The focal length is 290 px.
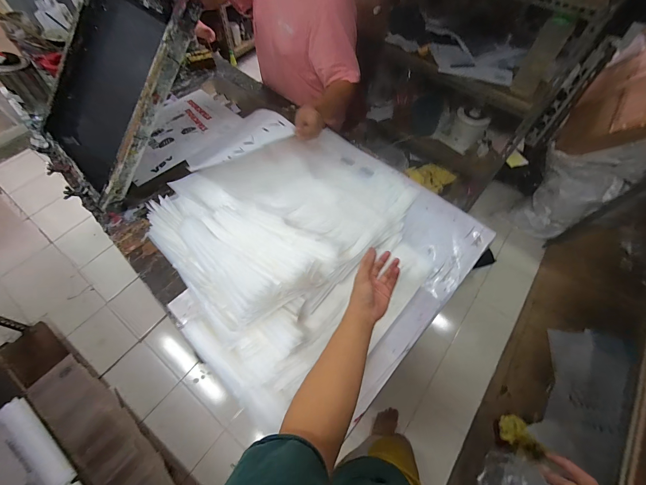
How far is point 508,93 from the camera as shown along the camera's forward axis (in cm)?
111.6

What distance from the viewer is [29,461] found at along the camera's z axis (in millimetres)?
761

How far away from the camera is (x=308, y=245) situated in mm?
616

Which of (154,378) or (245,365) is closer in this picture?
(245,365)

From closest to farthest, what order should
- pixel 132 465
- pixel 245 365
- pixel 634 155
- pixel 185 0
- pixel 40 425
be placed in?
pixel 245 365
pixel 185 0
pixel 40 425
pixel 132 465
pixel 634 155

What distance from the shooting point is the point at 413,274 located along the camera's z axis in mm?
691

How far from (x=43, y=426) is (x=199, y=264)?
2.399 ft

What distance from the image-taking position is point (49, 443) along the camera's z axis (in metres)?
0.783

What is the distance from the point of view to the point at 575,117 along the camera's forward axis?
4.391 feet

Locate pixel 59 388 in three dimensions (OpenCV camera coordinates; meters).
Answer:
(-1.083, 0.599, 1.182)

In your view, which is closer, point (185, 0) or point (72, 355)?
point (185, 0)

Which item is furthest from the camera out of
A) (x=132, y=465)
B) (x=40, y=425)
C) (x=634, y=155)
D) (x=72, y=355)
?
(x=72, y=355)

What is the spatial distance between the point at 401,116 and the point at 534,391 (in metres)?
1.416

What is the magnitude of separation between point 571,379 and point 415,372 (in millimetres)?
624

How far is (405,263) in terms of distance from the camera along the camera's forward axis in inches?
27.77

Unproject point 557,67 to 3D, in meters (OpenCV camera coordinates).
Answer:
(0.789, -0.591, 0.970)

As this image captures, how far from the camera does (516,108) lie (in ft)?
3.652

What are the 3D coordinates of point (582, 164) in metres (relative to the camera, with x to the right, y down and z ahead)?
(1.144, -0.344, 1.268)

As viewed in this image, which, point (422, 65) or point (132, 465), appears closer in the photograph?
point (132, 465)

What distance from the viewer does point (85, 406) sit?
115.5 cm

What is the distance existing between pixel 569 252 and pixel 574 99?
0.752 metres

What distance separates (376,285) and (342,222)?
8.71 inches

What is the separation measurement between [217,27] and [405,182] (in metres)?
2.038
